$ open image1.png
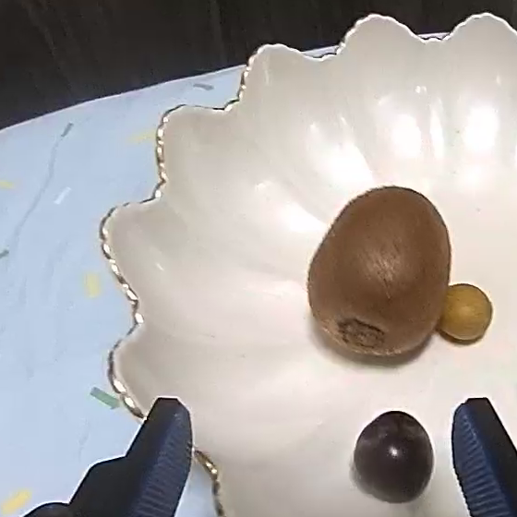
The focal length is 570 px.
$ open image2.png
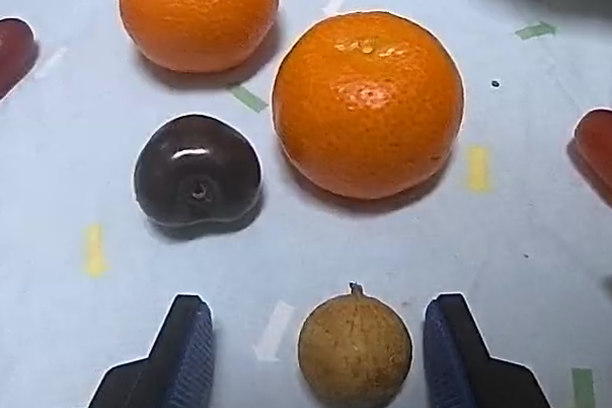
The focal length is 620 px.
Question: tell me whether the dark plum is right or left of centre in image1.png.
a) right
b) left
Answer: a

